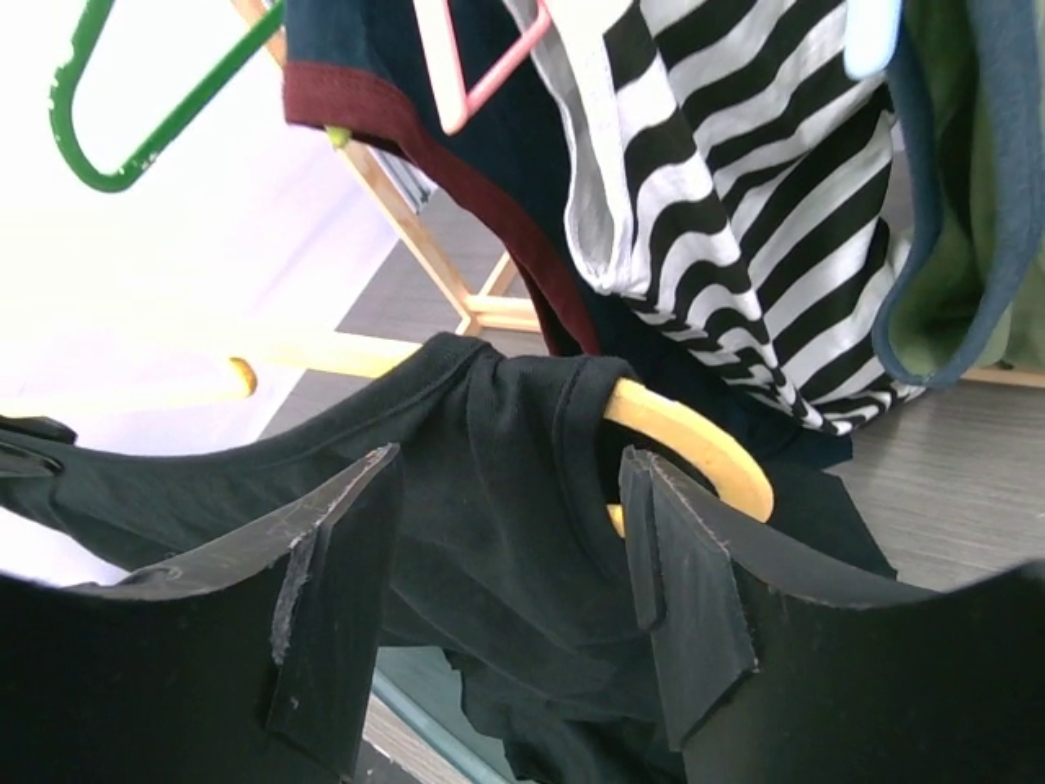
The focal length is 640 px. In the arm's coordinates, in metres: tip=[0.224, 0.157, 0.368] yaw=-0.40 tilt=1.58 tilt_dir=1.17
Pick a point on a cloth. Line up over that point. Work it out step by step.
Cloth: pixel (510, 572)
Going straight down, the gripper lands at: (567, 529)
Offset right in the image ≈ -0.031 m
Offset up in the image ≈ 0.004 m
Image right, in the arm's axes = (cos(yaw), sin(yaw)) = (cos(-0.40), sin(-0.40)) = (0.921, -0.389)
Image up, in the arm's axes = (-sin(yaw), cos(yaw)) = (0.389, 0.921)
Move = offset right × image right + offset up × image up = -0.031 × (0.921, -0.389) + 0.004 × (0.389, 0.921) = (-0.027, 0.016) m
Target = tip + move = (0.224, 0.157) + (-0.027, 0.016) = (0.197, 0.173) m
Length of the move = √((-0.027)² + 0.016²) = 0.031 m
Lined up to begin with (within 0.02 m)? 0.031 ≥ 0.02, so no
